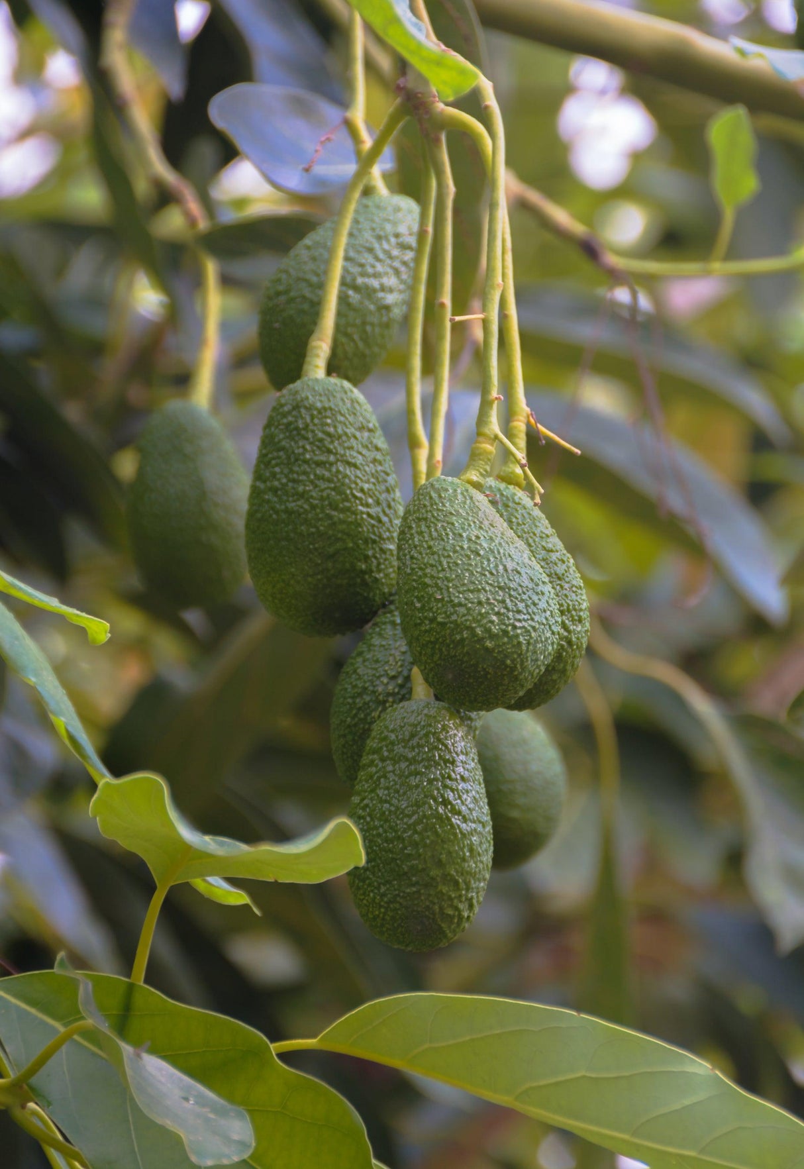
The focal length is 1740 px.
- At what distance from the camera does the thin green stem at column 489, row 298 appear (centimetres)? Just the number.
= 63
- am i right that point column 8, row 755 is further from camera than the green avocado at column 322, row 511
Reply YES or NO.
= YES
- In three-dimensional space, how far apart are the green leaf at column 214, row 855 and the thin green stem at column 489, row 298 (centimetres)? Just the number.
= 22
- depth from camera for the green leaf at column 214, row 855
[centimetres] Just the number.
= 62
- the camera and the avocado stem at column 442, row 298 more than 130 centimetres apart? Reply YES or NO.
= NO
